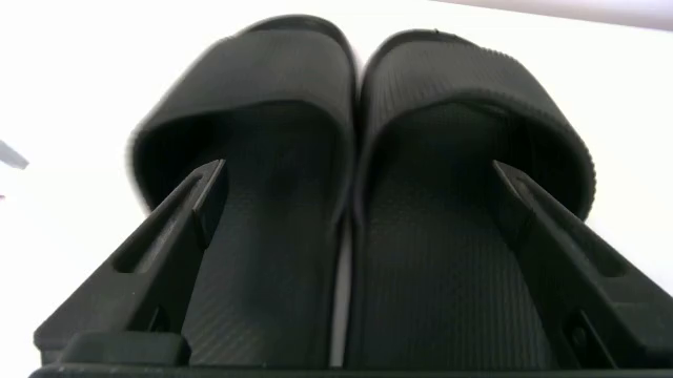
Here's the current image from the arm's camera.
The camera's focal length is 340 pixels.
1. How far does point [430, 247] lie from the point of view of this shot?
A. 162mm B. 252mm C. 391mm
A. 162mm
2. checking depth order, point [111, 340] or point [67, 223] nearer the camera?
A. point [111, 340] B. point [67, 223]
A. point [111, 340]
3. closest to cam between point [372, 21] and point [223, 148]?
A. point [223, 148] B. point [372, 21]
A. point [223, 148]
4. How long would a straight line from point [430, 247] to point [111, 340] be?
A. 225mm B. 132mm C. 77mm D. 45mm
B. 132mm
5. Tell me the distance between the camera and point [569, 102].
A. 415mm B. 755mm C. 229mm
C. 229mm
6. Range to point [80, 123]?
A. 453mm B. 220mm C. 933mm
B. 220mm
7. Between point [80, 123] and point [372, 21], how far is it?
A. 220mm B. 1020mm C. 474mm D. 2195mm
A. 220mm
